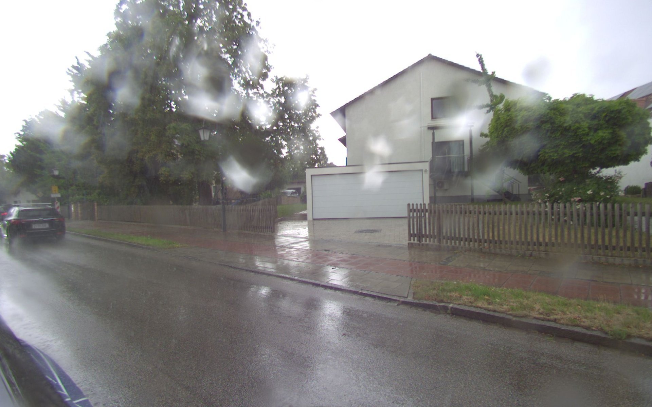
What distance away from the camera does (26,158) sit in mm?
35602

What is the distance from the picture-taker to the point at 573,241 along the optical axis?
672 centimetres

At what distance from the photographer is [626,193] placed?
890cm

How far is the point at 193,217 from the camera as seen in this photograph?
15.9 meters

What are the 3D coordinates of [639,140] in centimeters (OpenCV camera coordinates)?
(872, -164, 927)

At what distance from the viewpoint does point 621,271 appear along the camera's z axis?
612cm

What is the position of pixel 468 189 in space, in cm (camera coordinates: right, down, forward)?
(922, -77, 2123)

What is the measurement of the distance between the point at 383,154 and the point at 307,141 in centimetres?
551

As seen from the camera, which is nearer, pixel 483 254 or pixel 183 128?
pixel 483 254

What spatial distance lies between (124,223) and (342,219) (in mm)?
14081

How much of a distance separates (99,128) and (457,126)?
2282 centimetres

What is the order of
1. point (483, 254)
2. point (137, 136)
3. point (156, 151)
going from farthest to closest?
point (137, 136) → point (156, 151) → point (483, 254)

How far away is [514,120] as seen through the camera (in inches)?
412

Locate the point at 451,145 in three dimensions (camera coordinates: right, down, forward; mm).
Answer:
(8276, -3501, 21551)

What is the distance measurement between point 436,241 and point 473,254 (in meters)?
0.99

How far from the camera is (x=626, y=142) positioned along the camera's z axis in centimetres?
909

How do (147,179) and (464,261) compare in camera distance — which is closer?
(464,261)

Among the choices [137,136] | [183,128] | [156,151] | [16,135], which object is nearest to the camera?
[183,128]

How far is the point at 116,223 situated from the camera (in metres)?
22.1

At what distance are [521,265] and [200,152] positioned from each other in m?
15.2

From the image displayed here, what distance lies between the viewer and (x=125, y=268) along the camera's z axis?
7943 mm

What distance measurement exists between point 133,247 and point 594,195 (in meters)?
14.3

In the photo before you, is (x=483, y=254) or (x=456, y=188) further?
(x=456, y=188)
